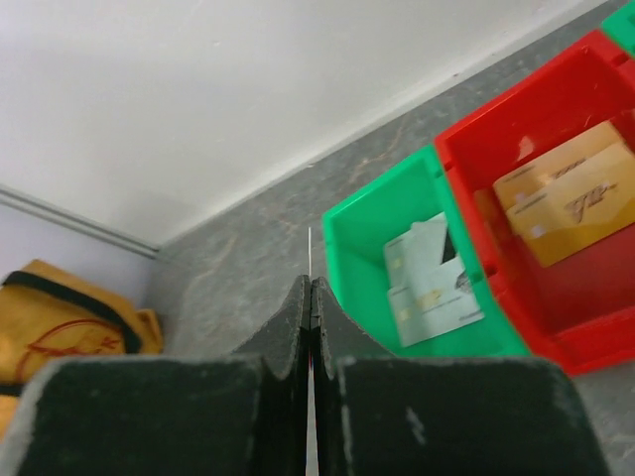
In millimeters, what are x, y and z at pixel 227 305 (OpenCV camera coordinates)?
(-132, 100, 583)

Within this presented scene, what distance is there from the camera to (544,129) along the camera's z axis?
288 millimetres

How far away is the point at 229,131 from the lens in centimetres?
57.3

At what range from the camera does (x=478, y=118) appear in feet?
0.913

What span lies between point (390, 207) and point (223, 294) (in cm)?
35.2

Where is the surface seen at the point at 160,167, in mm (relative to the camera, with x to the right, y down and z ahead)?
(-269, -125, 669)

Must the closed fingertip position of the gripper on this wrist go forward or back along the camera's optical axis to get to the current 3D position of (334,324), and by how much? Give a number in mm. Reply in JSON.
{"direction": "back", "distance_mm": 53}

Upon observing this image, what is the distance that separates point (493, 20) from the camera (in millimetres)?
390

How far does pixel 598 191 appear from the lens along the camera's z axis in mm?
267

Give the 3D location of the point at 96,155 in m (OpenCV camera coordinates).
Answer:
(-0.376, -0.145, 0.662)

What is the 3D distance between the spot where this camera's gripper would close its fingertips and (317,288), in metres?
0.020

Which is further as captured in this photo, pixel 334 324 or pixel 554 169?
pixel 554 169

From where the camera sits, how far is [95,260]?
867mm

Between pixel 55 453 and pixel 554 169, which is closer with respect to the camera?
pixel 55 453

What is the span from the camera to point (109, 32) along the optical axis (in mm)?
451

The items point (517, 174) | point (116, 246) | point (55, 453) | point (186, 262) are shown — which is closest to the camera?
point (55, 453)

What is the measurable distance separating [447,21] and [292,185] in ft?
0.958

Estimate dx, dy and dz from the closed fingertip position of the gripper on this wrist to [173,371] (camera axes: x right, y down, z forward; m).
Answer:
(-0.010, -0.006, -0.116)

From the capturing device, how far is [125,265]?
0.908 meters

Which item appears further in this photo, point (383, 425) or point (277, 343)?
point (277, 343)

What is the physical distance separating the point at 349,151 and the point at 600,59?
0.308 meters

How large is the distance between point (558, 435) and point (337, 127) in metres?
0.539

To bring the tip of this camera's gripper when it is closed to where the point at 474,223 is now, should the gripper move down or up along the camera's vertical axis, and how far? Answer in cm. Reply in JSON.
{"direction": "up", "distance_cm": 2.8}

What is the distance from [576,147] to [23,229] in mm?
940

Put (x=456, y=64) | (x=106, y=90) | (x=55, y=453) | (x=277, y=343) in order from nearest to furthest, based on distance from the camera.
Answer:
(x=55, y=453), (x=277, y=343), (x=456, y=64), (x=106, y=90)

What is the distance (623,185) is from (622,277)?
2.44 inches

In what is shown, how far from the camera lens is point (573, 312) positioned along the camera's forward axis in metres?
0.256
